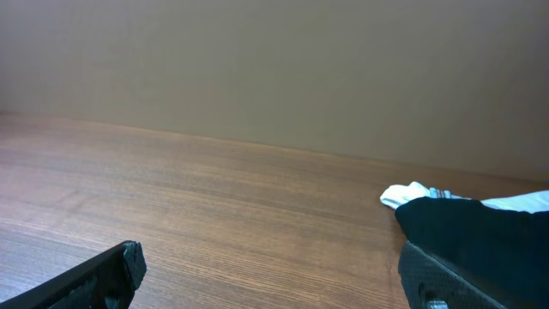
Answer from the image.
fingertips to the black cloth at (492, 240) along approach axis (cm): 20
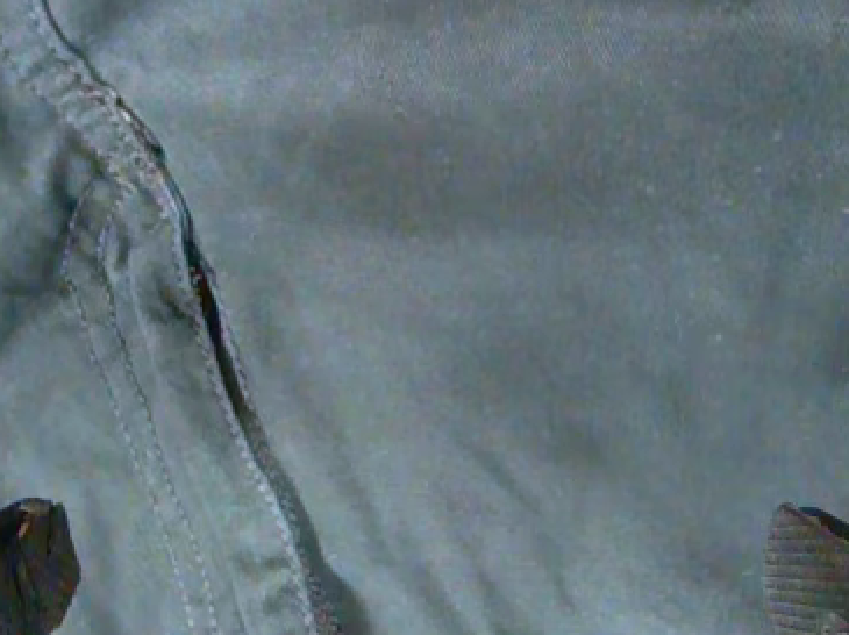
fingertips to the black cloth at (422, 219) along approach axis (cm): 8
